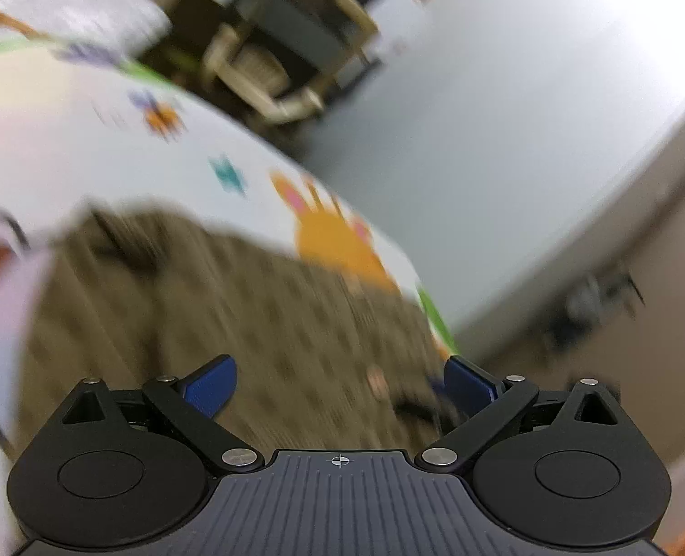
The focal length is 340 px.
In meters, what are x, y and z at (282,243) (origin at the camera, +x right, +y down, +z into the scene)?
(-0.059, -0.035, 0.336)

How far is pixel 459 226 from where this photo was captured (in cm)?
95.0

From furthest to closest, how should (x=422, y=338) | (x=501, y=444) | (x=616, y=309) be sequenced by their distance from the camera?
(x=616, y=309) > (x=422, y=338) > (x=501, y=444)

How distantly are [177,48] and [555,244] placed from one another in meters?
1.561

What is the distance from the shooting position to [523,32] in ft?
2.856

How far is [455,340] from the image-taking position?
97.1 cm

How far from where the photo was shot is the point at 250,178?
1.189 ft

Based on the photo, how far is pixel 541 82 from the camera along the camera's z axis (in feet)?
2.669

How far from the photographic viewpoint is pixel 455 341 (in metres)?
0.982

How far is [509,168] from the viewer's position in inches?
34.12

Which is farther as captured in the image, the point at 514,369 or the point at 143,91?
the point at 514,369

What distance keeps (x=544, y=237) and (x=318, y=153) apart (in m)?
1.071

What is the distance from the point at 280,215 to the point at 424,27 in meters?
1.444

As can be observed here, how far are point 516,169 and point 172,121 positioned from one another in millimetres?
884

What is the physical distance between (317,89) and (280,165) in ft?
2.494

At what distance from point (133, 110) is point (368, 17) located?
88.0 cm

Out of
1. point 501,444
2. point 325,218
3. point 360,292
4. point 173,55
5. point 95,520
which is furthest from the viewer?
point 173,55

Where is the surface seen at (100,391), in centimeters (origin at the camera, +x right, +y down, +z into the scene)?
(-6.8, 3.2, 7.5)

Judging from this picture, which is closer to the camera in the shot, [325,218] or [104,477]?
[104,477]

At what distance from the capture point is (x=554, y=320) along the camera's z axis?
1058 millimetres

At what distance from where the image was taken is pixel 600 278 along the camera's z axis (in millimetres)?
1026

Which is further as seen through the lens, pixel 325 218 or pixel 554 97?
pixel 554 97

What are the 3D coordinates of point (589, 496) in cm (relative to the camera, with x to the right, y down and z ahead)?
(4.5, 3.9, 3.9)
